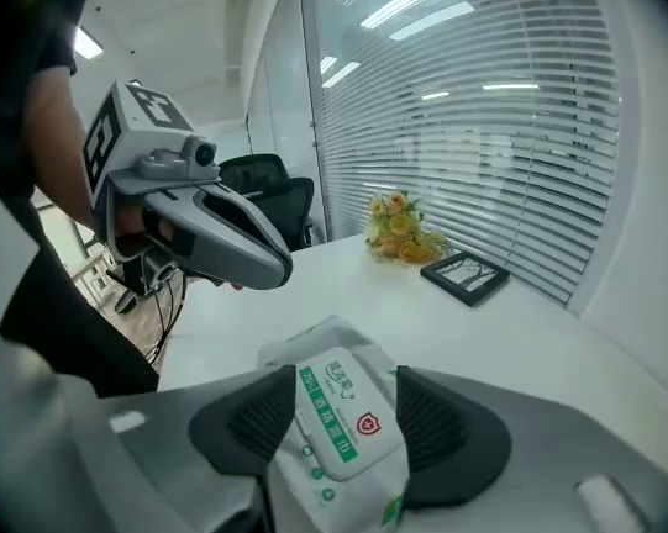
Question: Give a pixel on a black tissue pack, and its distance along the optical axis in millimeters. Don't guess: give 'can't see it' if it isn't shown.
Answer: can't see it

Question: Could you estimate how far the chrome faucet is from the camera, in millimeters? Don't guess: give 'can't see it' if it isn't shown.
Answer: can't see it

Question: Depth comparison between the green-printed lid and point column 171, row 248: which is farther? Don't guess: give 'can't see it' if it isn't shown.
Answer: The green-printed lid, by depth.

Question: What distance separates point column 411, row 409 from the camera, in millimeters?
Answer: It's about 74 mm away.

